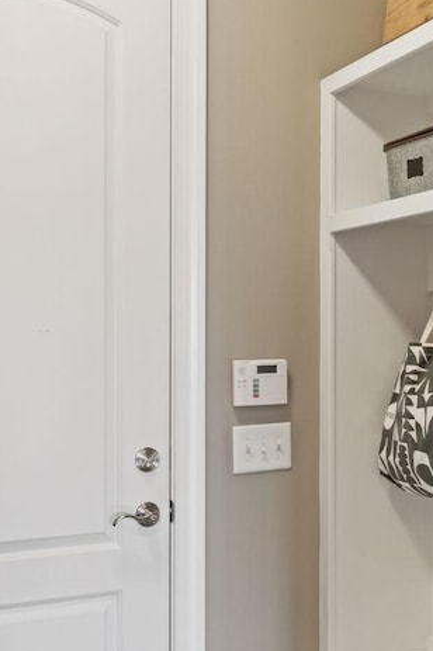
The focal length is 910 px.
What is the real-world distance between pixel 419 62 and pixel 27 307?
1071 mm

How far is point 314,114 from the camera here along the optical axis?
2.36 meters

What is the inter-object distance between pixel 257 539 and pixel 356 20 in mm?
1379

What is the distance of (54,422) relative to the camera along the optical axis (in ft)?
6.91

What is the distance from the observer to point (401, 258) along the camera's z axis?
2393 millimetres

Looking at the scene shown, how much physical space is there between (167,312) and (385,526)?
0.80 metres

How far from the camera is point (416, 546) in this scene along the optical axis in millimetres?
2398

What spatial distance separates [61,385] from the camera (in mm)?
2115

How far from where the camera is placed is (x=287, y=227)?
2.32 m

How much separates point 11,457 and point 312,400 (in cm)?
77

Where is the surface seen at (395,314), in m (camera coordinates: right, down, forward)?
(0.48, -0.03, 2.39)

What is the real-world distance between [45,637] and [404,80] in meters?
1.58

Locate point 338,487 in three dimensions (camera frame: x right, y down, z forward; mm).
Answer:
(311, 413, 2309)

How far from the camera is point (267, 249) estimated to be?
230 cm

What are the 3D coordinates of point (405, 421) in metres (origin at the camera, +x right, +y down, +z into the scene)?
(0.43, 0.22, 2.06)

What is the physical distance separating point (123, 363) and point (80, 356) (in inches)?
3.9

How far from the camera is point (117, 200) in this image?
7.08 feet

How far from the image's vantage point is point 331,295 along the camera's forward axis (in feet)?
7.61
